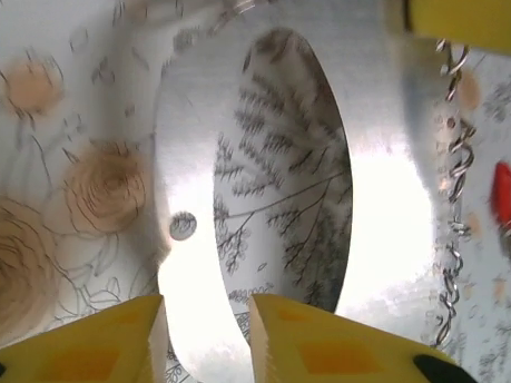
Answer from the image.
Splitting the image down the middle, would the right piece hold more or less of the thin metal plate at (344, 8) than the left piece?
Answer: more
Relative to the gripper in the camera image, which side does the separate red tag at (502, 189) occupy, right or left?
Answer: right
